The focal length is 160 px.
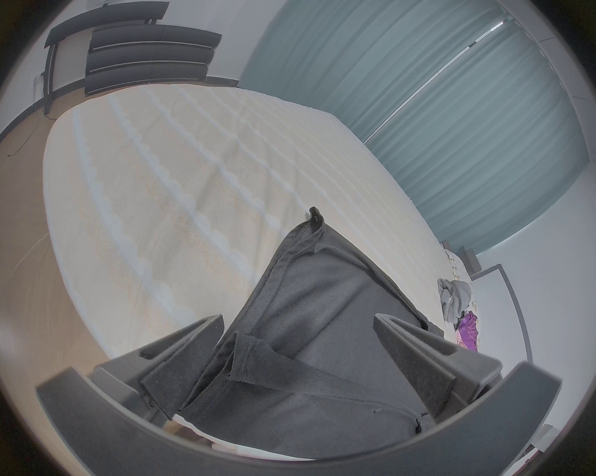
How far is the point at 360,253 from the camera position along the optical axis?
0.895 ft

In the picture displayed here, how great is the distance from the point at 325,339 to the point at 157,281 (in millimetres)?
188

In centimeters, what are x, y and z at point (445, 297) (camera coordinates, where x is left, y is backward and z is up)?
(-59.3, -49.2, -23.9)

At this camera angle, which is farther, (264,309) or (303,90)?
(303,90)

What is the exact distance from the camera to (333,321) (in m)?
0.194

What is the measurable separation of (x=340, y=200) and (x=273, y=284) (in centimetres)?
26.3

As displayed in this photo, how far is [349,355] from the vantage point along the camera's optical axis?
18.0cm

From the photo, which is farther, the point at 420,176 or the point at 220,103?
the point at 420,176

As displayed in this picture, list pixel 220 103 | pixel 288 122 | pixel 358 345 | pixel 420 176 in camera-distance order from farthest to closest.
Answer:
1. pixel 420 176
2. pixel 288 122
3. pixel 220 103
4. pixel 358 345

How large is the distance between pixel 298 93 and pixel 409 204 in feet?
4.923

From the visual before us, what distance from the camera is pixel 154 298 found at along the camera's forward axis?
0.107 metres

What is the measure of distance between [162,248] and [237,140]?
0.763 feet

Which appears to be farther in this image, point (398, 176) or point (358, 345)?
point (398, 176)

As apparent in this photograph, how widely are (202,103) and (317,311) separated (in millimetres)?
456

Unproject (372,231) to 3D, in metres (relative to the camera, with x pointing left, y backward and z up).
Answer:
(-0.181, -0.379, 0.015)

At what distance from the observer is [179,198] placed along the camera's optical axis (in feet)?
0.517

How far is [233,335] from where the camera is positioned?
0.121 m

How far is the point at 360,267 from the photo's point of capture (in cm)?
27.3

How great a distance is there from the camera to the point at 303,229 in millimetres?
238

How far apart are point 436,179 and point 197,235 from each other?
5.787 ft

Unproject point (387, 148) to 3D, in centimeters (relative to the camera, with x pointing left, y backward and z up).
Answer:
(-79.7, -124.2, 79.8)

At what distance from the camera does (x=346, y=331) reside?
19.6cm

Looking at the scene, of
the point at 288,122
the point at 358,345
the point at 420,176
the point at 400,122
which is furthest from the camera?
the point at 420,176
